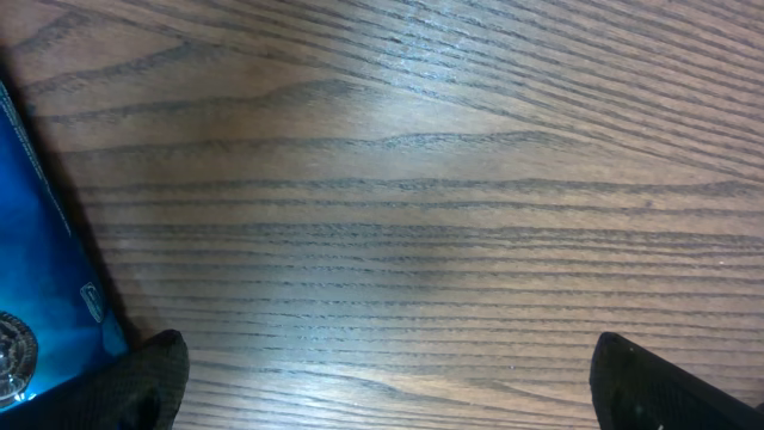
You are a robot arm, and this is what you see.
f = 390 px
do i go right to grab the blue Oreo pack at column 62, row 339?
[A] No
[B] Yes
A
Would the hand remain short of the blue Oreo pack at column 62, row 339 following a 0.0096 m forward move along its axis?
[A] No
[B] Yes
B
